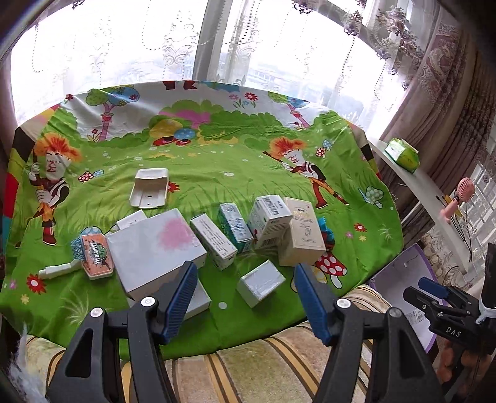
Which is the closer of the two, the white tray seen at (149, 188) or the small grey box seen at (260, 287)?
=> the small grey box
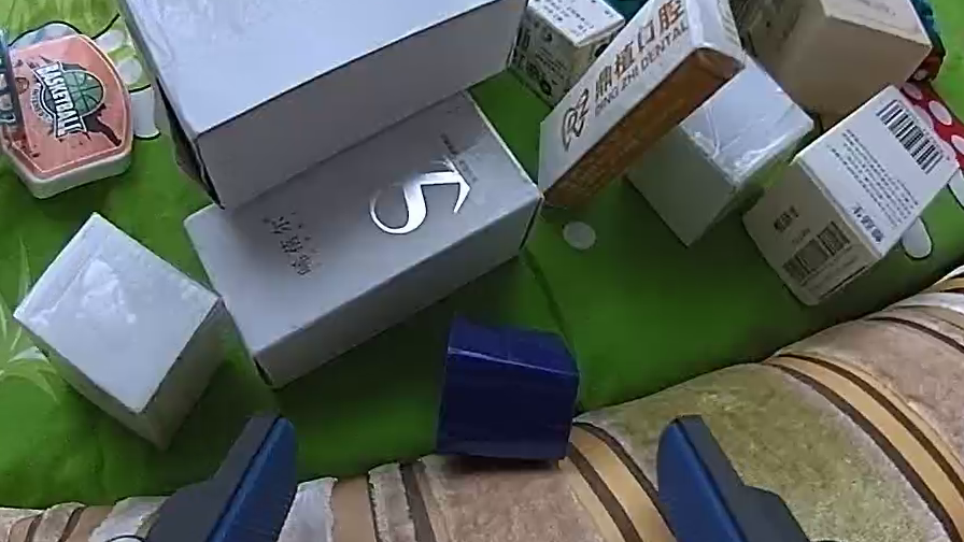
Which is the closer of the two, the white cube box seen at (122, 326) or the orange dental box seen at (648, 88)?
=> the white cube box
